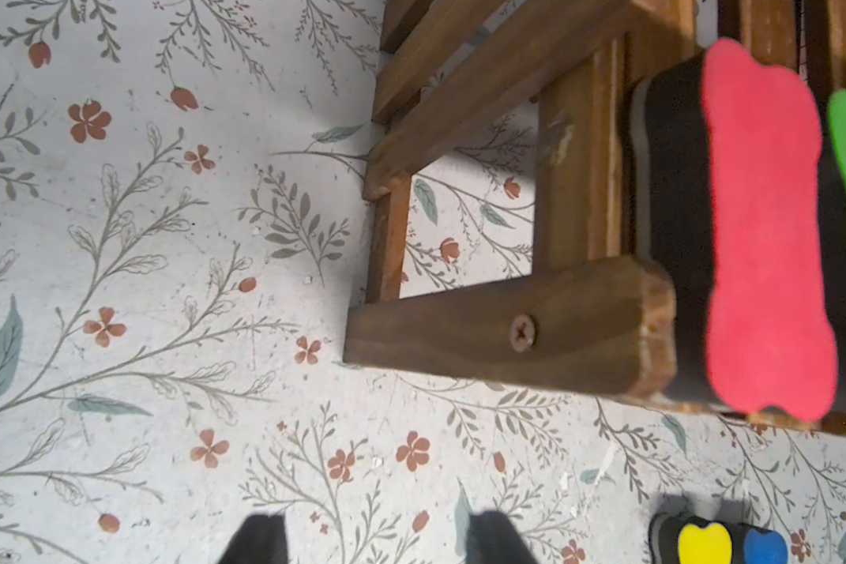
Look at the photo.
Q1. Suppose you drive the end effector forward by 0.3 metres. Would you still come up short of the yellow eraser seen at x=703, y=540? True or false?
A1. false

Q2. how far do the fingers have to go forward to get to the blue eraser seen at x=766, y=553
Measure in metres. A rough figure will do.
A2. 0.12 metres

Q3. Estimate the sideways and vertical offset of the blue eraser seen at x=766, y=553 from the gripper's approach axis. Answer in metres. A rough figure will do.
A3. right by 0.22 metres, down by 0.19 metres

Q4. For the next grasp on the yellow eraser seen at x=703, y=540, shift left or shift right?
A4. right

